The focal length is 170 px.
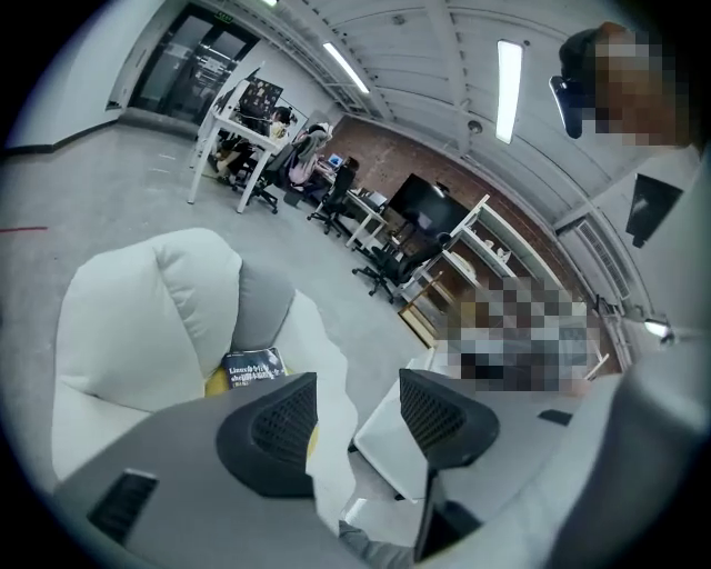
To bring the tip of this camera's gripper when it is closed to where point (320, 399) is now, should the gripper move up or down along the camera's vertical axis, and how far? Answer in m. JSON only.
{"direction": "down", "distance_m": 0.329}

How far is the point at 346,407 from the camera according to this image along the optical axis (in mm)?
545

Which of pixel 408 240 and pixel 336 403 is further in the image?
pixel 408 240

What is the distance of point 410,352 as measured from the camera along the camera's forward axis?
158.2 centimetres

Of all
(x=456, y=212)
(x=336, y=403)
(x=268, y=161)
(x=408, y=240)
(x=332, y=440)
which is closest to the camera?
(x=332, y=440)

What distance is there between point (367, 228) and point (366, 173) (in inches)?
48.77

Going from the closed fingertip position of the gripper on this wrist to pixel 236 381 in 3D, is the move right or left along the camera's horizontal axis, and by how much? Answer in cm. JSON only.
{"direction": "left", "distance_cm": 32.1}

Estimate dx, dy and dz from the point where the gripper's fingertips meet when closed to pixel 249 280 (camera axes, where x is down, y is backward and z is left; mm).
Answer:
(-68, -301, 302)

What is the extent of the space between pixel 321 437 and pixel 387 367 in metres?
0.87

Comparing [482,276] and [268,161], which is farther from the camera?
[482,276]

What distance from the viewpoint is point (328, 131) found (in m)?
1.43

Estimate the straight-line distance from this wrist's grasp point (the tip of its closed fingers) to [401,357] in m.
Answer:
1.49

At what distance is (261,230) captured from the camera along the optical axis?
141.2 centimetres

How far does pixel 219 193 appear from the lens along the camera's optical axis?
132.4cm

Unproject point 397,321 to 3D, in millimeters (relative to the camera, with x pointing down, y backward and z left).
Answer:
(415, -1902, -460)

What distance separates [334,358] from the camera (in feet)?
2.00

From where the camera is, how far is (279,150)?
1348 millimetres

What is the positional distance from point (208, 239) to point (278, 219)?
1772mm

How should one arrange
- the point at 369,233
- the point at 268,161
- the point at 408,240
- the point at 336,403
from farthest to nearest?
the point at 369,233, the point at 408,240, the point at 268,161, the point at 336,403

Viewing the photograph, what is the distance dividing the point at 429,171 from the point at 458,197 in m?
0.71

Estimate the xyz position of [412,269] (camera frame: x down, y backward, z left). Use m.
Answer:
(-0.193, -1.891, -0.639)

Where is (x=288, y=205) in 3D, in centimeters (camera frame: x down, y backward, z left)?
(-126.5, -236.1, 107.8)

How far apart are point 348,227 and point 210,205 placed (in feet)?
8.24

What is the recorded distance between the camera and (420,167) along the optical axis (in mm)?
2566

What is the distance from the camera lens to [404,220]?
2627 mm

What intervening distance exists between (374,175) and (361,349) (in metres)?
3.29

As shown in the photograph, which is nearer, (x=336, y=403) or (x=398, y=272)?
(x=336, y=403)
